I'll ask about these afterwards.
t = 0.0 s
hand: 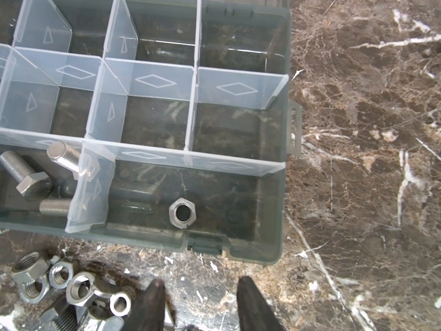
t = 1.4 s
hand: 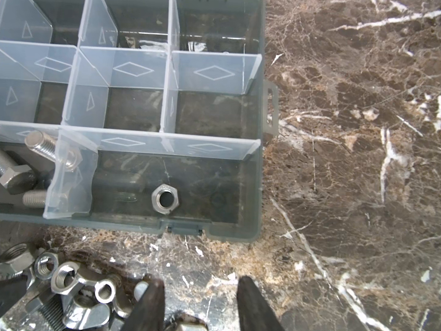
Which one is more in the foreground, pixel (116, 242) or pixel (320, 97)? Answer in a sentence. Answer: Pixel (116, 242) is closest.
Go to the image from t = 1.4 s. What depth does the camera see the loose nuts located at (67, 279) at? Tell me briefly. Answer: 16.9 cm, roughly.
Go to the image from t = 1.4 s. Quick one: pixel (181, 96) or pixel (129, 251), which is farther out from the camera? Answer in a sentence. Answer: It would be pixel (181, 96).
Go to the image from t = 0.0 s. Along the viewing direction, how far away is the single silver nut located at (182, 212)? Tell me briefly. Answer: Depth: 19.2 cm.
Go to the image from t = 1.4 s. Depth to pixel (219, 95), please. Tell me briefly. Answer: Close to 21.8 cm.
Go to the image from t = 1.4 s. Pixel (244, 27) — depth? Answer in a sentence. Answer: It's about 21.8 cm away.
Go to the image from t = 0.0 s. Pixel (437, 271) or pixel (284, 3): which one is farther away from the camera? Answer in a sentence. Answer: Pixel (284, 3) is further away.
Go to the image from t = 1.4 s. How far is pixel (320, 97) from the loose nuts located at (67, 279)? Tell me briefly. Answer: Roughly 29.3 cm in a straight line.
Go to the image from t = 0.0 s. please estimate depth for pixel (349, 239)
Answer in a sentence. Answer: Pixel (349, 239) sits about 20.5 cm away.
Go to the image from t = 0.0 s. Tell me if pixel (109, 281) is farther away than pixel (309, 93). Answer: No.
